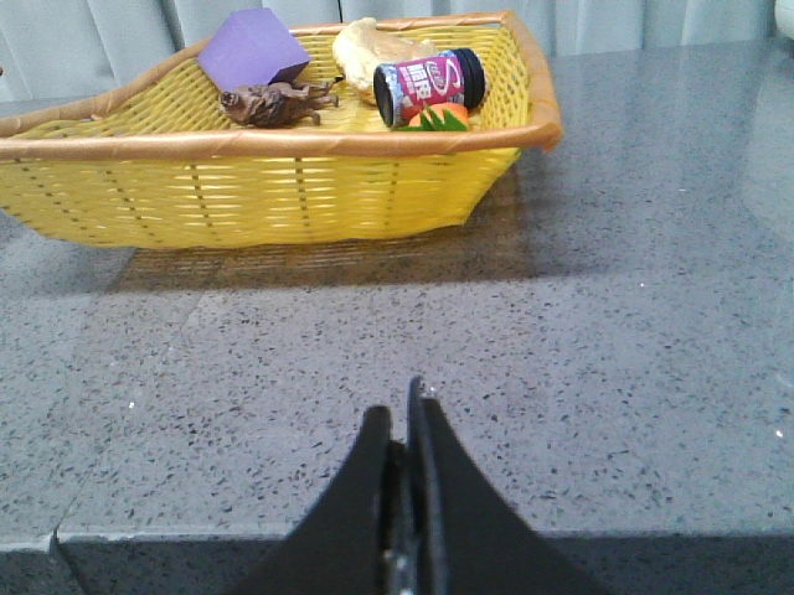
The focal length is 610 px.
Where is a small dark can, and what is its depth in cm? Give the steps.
Location: (412, 86)
Endpoints: (376, 98), (484, 72)
Span in the image = sqrt((484 - 376)^2 + (98 - 72)^2) = 111 px
Physical span ≈ 8.6 cm
Distance from the camera = focal length * physical span / span in the image = 610 * 8.6 / 111 = 47.3 cm
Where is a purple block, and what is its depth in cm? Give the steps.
Location: (252, 50)
Endpoints: (218, 87), (285, 25)
Span in the image = sqrt((285 - 218)^2 + (87 - 25)^2) = 91 px
Physical span ≈ 8.2 cm
Distance from the camera = focal length * physical span / span in the image = 610 * 8.2 / 91 = 55.0 cm
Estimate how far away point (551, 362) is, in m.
0.24
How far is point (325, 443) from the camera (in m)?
0.21
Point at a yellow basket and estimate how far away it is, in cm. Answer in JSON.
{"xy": [142, 164], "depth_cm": 26.4}
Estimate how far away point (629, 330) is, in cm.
25.1
